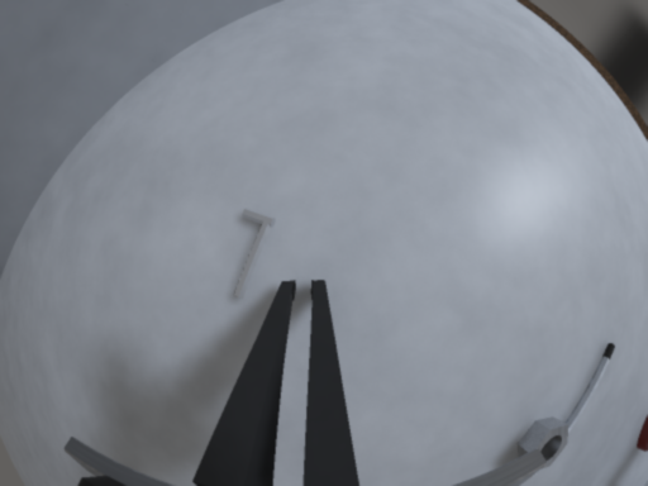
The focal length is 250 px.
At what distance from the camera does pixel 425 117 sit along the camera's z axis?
0.541 feet

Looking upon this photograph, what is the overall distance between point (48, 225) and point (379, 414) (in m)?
0.425

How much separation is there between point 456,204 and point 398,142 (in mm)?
58

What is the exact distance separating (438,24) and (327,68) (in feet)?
0.534

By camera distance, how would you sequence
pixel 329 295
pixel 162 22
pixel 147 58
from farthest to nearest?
pixel 147 58
pixel 162 22
pixel 329 295

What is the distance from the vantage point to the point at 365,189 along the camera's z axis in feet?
0.515

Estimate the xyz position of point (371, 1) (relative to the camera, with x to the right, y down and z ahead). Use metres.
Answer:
(0.059, -0.300, 0.209)

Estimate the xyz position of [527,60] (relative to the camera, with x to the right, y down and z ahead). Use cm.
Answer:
(24.3, -21.9, 17.5)

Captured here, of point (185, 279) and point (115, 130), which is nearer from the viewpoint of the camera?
point (185, 279)

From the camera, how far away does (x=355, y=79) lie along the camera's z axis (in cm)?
17.8

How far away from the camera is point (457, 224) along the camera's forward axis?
0.147m

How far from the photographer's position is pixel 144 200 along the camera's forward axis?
174mm

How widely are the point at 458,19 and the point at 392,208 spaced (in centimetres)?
28.7

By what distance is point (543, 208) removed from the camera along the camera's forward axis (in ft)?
0.466

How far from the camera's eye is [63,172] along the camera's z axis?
0.207 meters

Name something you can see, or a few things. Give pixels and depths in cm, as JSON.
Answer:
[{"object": "nut", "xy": [535, 430], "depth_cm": 10.1}]

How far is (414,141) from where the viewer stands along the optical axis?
0.529 feet

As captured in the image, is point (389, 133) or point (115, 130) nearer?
point (389, 133)
